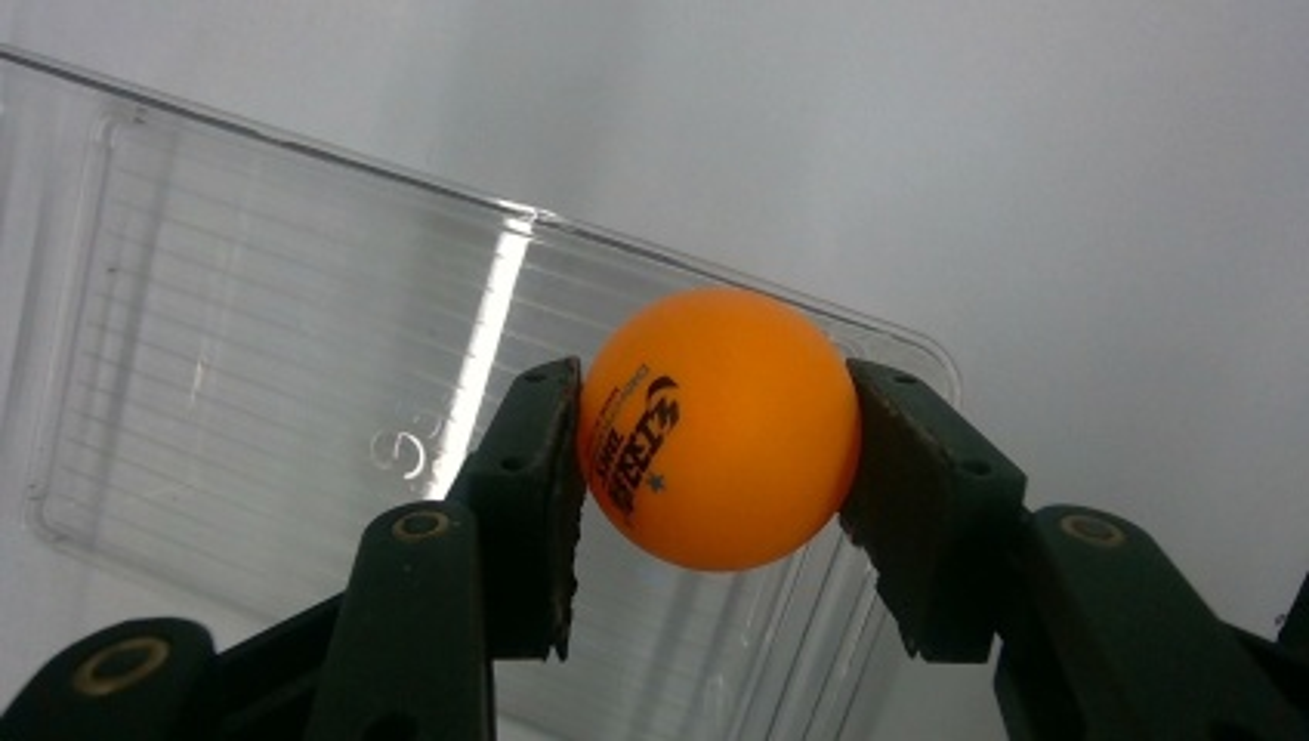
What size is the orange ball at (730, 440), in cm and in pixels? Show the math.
Actual size ≈ 3.5 cm
Opposite edges: (620, 330), (819, 529)
Size in pixels = √((819 - 620)² + (529 - 330)²) = 281 px
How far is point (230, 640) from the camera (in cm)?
23.7
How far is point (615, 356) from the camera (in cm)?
8.5
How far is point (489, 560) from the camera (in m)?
0.071
